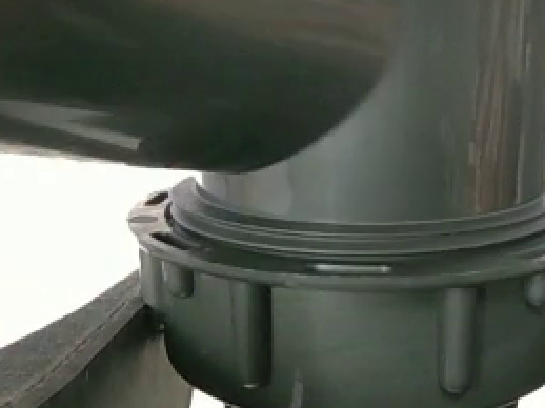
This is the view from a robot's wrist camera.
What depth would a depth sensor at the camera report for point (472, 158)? 10 cm
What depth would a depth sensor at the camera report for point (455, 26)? 10 cm
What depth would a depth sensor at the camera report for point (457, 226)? 10 cm
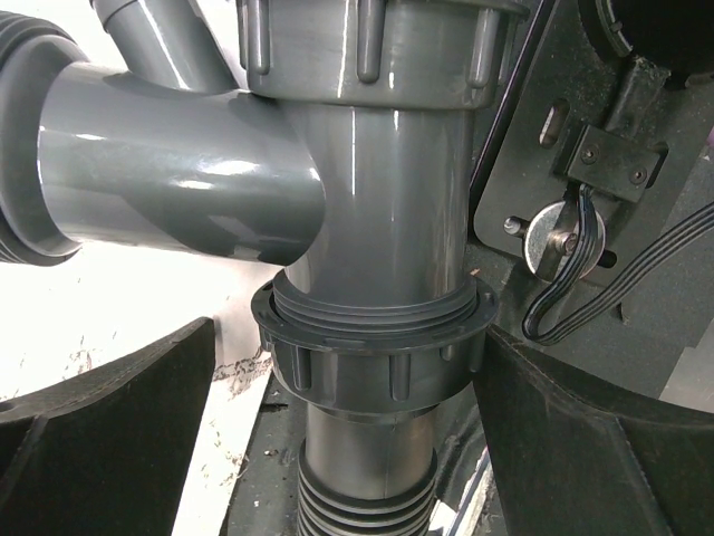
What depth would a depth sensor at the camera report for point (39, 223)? 9 cm
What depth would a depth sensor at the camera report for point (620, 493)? 6 cm
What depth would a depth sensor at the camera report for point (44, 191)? 9 cm
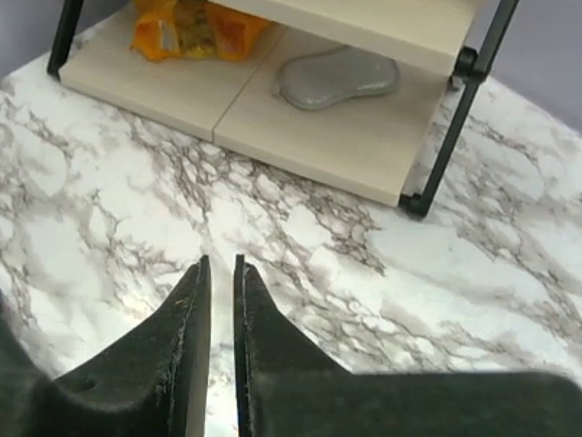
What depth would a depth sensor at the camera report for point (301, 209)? 65 cm
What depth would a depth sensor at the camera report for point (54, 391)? 4 cm
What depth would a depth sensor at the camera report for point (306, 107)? 69 cm
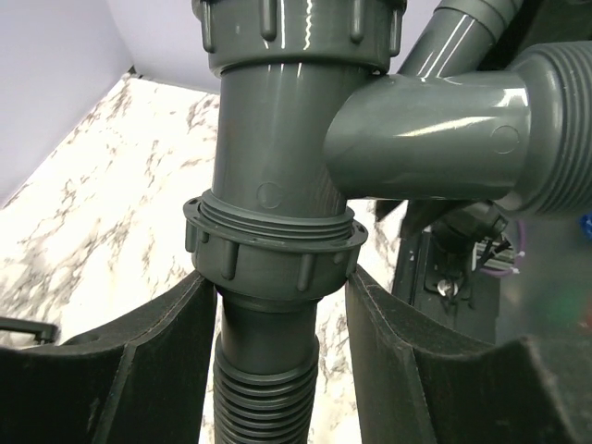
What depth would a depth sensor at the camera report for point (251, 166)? 11 cm
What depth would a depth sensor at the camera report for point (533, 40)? 14 cm
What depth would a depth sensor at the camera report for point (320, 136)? 11 cm
